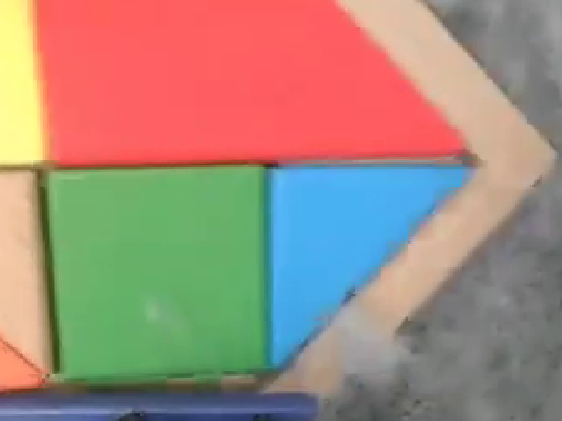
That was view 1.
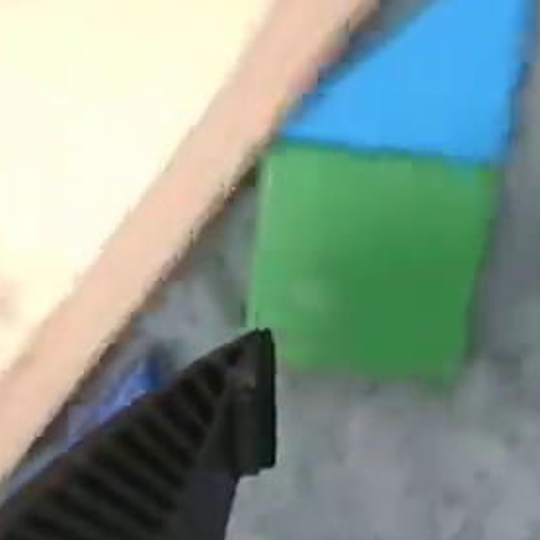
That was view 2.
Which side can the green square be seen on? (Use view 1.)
left
